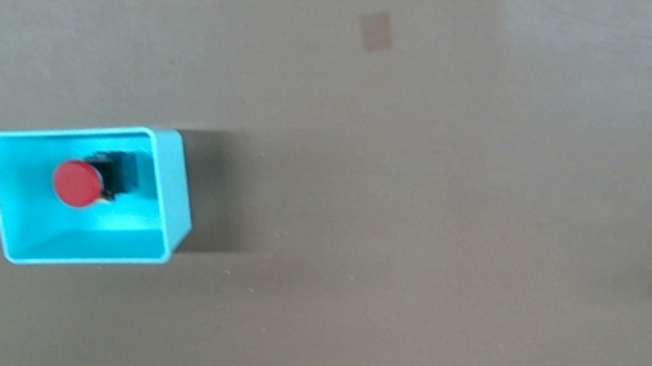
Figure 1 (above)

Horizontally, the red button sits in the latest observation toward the left.
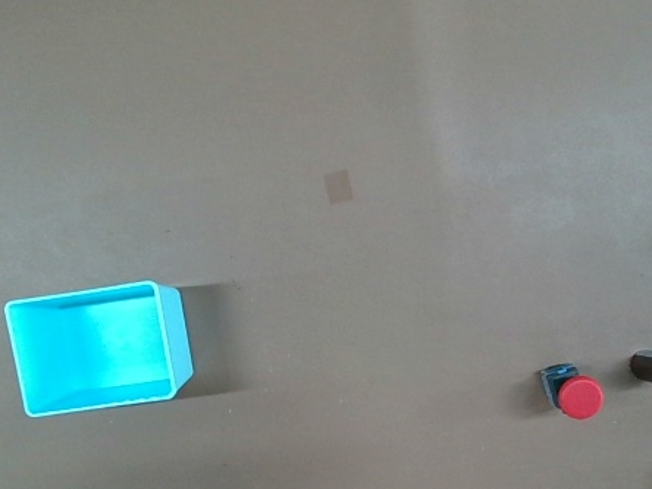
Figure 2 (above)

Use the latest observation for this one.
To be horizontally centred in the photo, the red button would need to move left.
